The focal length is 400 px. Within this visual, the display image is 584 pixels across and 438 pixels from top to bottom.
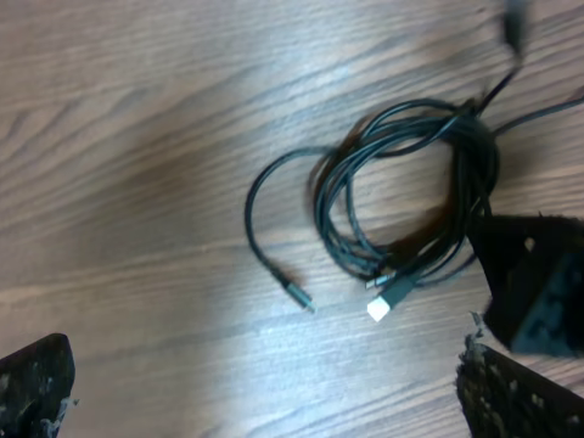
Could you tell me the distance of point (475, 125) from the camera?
297 mm

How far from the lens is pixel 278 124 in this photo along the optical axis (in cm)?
28.4

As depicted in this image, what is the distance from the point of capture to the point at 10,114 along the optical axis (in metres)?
0.26

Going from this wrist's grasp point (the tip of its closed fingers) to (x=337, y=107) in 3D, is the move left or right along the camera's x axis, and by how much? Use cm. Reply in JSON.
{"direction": "right", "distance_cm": 3.8}

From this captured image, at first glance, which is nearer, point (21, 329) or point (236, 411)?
point (21, 329)

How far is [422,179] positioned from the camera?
1.006ft

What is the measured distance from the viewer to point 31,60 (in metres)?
0.25

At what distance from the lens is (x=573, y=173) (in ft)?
1.05

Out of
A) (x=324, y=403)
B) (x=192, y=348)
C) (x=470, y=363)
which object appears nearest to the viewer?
(x=470, y=363)

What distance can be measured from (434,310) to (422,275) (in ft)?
0.12

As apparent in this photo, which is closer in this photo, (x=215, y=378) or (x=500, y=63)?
(x=500, y=63)

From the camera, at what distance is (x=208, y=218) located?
29.5cm

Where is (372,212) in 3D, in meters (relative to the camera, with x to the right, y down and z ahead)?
(0.062, -0.005, 0.309)

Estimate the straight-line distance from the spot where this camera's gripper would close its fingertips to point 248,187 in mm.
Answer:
207

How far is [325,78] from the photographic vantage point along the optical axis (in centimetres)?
28.0

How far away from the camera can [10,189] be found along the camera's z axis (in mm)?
273

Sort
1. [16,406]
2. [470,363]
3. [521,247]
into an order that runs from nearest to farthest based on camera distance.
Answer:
[16,406], [470,363], [521,247]

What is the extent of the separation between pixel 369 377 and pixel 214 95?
265 millimetres

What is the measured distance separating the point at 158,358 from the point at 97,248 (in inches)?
4.06

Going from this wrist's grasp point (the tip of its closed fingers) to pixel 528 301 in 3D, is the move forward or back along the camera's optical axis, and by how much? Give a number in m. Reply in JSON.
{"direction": "forward", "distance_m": 0.100}

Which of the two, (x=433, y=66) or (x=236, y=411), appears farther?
(x=236, y=411)

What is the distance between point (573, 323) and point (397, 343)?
16.2cm

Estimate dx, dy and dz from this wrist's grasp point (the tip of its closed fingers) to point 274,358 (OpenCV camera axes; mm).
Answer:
(-9, 83, 236)

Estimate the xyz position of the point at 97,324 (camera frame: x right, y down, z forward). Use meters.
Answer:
(-0.154, 0.084, 0.305)

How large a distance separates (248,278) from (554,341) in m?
0.20

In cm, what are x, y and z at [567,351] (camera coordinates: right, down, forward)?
(13.8, 6.6, 20.4)

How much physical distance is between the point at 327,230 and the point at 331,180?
0.04 meters
